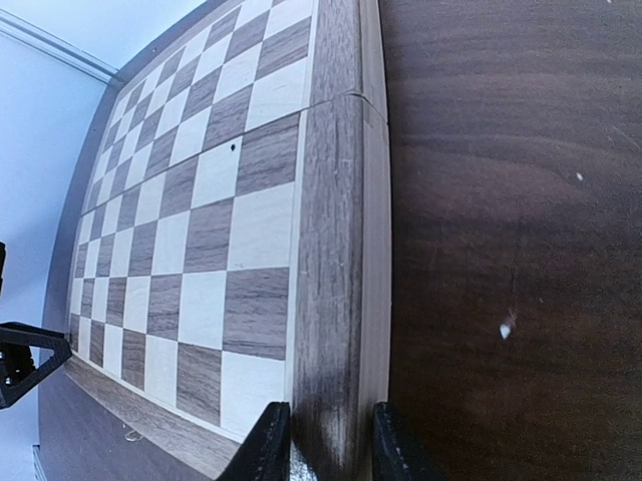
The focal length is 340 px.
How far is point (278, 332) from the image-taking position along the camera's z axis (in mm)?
125

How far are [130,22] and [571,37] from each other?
50.9 centimetres

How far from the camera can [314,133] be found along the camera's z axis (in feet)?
0.43

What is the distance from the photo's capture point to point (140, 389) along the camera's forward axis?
0.575 feet

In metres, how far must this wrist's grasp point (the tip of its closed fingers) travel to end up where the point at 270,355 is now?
0.04

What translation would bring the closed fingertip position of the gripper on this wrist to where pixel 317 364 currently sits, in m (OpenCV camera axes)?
(-0.004, -0.016, 0.008)

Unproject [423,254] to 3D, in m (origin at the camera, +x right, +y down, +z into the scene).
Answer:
(0.033, 0.005, 0.111)

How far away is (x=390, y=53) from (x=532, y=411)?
153 millimetres

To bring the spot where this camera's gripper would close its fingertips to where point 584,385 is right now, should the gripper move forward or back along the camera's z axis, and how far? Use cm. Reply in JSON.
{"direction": "back", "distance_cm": 2.0}

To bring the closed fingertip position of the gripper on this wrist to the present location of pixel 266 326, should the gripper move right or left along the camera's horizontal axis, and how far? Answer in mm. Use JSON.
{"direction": "left", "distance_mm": 25}

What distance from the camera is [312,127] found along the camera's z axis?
0.438 feet

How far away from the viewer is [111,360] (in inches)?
7.95

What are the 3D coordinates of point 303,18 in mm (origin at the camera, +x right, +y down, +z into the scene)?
(-12, -119, 157)

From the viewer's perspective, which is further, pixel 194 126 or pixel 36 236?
pixel 36 236

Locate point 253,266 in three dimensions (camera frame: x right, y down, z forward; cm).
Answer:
(-3.0, 1.2, 14.0)

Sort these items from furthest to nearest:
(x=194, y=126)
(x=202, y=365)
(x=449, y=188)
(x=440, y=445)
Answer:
(x=194, y=126) → (x=202, y=365) → (x=449, y=188) → (x=440, y=445)

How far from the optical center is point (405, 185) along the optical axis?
0.396 ft

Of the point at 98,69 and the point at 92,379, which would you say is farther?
the point at 98,69

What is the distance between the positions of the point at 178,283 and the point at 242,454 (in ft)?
0.41

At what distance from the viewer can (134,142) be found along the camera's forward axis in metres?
0.25

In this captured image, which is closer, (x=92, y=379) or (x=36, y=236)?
(x=92, y=379)

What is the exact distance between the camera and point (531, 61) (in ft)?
0.33

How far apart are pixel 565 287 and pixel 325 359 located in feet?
0.25

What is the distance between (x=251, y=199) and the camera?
150mm

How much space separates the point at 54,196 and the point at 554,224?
0.64 m

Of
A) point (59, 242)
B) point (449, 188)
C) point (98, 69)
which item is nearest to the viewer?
point (449, 188)

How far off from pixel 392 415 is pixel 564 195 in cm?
8.3
